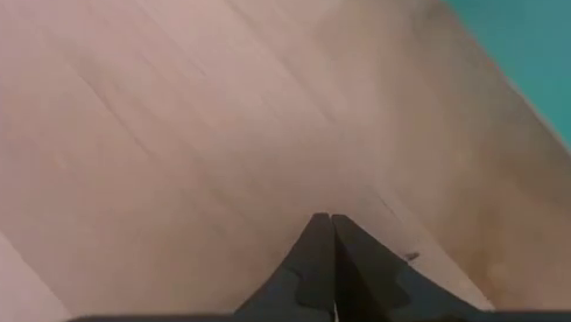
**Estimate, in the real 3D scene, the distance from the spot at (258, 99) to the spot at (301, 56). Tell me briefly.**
I'd say 1.7 centimetres.

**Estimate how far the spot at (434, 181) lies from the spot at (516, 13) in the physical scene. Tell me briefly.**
I'd say 5.1 centimetres.

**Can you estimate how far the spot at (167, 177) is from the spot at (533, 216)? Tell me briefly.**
Approximately 10.5 centimetres.

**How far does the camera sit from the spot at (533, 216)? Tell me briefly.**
About 10.4 centimetres from the camera.

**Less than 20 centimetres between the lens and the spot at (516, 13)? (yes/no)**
Yes

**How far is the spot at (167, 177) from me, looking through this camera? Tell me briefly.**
10.4 centimetres from the camera.

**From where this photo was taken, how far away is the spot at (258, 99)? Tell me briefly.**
Roughly 10.5 centimetres.

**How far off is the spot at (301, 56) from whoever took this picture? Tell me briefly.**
Estimated at 10.5 centimetres.

